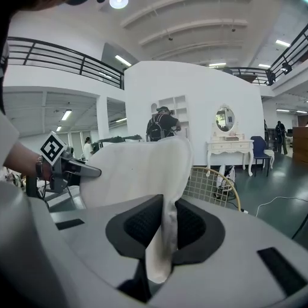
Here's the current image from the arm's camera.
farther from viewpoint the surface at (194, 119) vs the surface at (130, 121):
surface at (130, 121)
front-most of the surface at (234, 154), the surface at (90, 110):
surface at (234, 154)
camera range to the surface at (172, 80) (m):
1.9
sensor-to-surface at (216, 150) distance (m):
1.5
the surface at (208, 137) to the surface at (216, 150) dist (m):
0.5
